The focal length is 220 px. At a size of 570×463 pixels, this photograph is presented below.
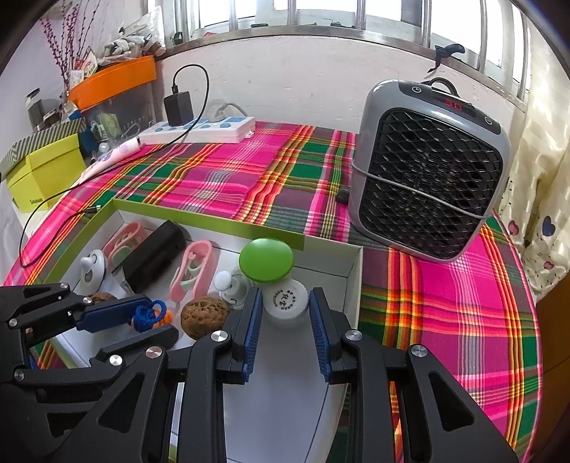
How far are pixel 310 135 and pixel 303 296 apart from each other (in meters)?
0.314

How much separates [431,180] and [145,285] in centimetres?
21.4

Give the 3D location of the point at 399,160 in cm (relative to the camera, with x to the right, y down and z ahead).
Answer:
(7.4, -5.0, 12.0)

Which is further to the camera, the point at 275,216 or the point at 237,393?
the point at 275,216

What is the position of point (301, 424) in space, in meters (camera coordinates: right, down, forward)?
(0.010, 0.102, 0.088)

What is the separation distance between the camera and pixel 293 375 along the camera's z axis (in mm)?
109

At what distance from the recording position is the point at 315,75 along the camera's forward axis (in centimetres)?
35.5

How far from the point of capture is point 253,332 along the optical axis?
86 millimetres

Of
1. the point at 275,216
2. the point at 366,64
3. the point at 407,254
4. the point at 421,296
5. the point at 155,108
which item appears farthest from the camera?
the point at 155,108

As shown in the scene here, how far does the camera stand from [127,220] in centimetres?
19.2

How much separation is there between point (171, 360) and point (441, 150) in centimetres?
17.4

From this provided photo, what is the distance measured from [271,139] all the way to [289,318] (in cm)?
30.0

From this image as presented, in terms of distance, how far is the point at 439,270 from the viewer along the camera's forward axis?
156 millimetres

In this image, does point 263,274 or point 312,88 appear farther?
point 312,88

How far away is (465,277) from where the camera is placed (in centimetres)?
15.0

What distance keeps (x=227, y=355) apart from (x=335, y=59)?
0.484 meters

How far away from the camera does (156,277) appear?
0.488 feet

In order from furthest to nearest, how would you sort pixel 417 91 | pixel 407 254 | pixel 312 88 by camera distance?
1. pixel 312 88
2. pixel 407 254
3. pixel 417 91

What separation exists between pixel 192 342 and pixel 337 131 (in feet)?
1.284

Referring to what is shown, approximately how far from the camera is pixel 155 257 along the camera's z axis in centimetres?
14.2

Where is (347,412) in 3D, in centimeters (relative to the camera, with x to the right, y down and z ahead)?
(3.6, 9.9, 9.2)

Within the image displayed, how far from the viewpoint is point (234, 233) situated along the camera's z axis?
6.00 inches

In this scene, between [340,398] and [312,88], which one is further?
[312,88]
